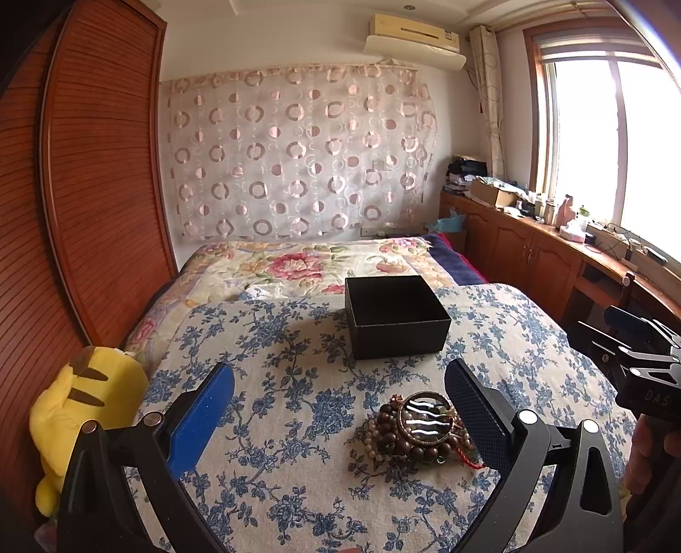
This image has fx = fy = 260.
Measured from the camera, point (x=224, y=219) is 2003 millimeters away.
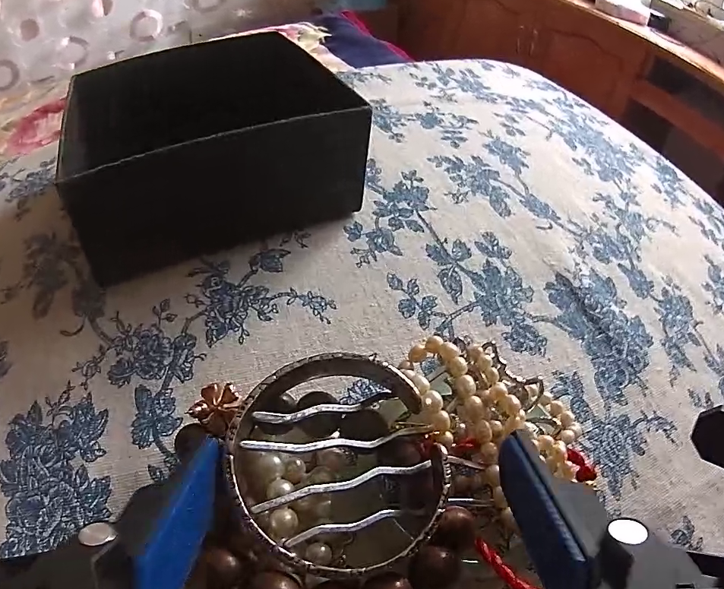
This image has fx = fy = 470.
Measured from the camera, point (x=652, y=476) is 141 millimeters away.
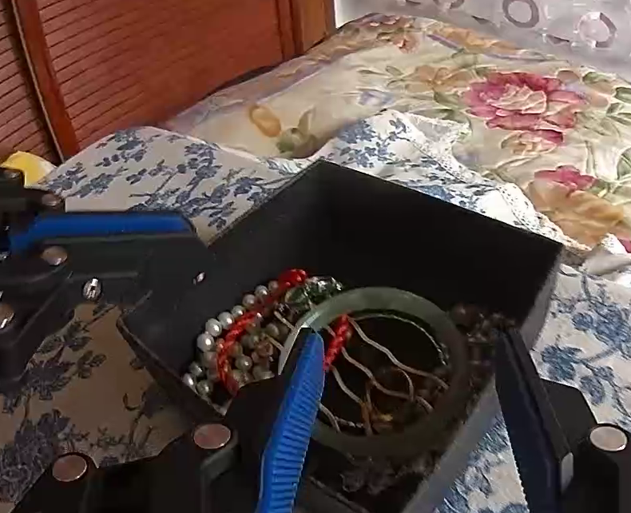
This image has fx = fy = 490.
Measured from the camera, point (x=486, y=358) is 195 millimeters away.
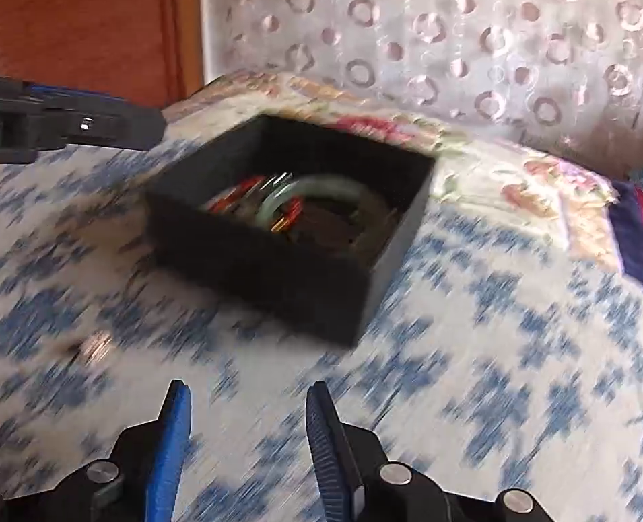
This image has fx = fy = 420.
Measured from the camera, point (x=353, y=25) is 1804 millimeters away.
